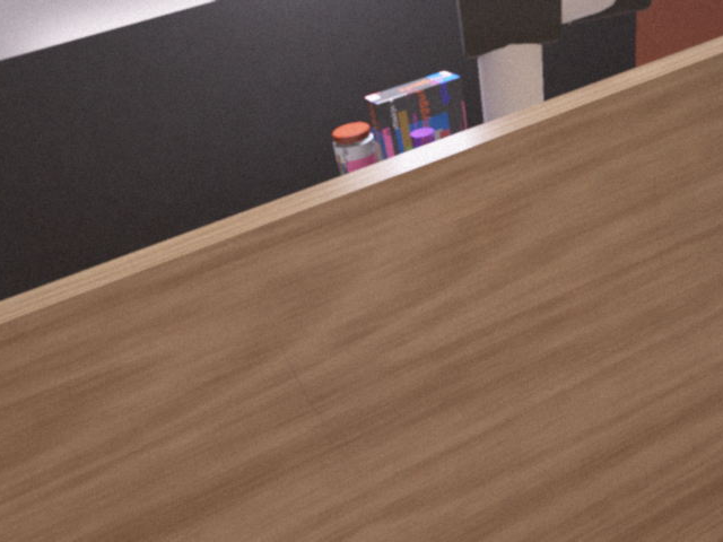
Could you check which is nearer to the camera, the surface at column 558, row 80 or the surface at column 537, row 242?
=> surface at column 537, row 242
Need depth of the surface at column 339, row 151 from the camera. I need it in millimetres. Digits only.
=> 1124
Compute the depth of the surface at column 382, row 155 in camera coordinates. I need it in millimetres. Digits only.
=> 1101
Looking at this photo, what's the depth of the surface at column 255, row 188 in millimetres? Digits only.
=> 1354
Tell me how far into the scene the surface at column 353, row 106 sits, measured from the camera. I need it in millimetres. Digits only.
=> 1366
